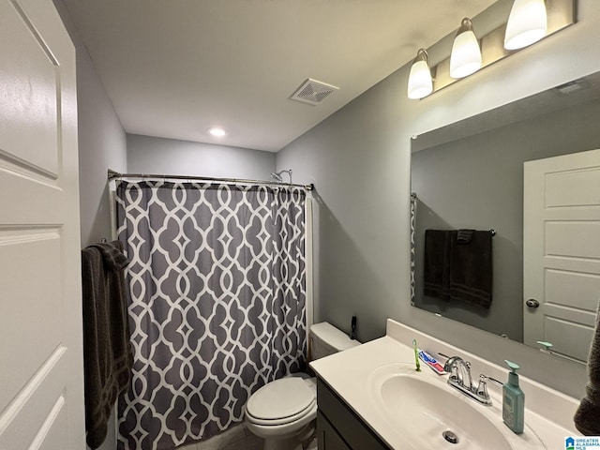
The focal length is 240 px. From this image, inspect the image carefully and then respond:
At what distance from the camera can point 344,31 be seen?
1.04m

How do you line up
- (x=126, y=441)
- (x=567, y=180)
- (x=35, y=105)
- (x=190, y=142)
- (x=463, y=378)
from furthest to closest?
(x=190, y=142) → (x=126, y=441) → (x=463, y=378) → (x=567, y=180) → (x=35, y=105)

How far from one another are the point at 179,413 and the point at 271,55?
7.37ft

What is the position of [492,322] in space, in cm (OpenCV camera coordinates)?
(76, 38, 93)

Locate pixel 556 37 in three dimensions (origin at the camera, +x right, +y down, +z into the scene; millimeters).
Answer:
(838, -611, 774)

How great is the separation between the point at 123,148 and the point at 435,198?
2377 millimetres

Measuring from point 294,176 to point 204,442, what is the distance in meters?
2.19

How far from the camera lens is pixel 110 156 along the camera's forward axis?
1.53 m

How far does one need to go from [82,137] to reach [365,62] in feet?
4.53

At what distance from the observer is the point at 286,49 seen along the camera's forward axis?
1143 millimetres

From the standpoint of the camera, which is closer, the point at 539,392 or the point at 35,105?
the point at 35,105

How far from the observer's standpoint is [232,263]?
1738 mm

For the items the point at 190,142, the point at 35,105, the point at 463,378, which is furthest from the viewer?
the point at 190,142

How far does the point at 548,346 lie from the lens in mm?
787

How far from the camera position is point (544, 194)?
31.9 inches

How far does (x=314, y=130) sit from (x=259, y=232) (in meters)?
0.99

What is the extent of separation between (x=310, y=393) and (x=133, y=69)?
215cm

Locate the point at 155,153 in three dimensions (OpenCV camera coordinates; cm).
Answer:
(-138, -68, 226)

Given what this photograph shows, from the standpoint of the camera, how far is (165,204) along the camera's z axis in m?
1.55

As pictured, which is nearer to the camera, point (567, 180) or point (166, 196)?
point (567, 180)

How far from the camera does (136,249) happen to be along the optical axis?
57.4 inches

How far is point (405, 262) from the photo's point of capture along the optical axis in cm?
128
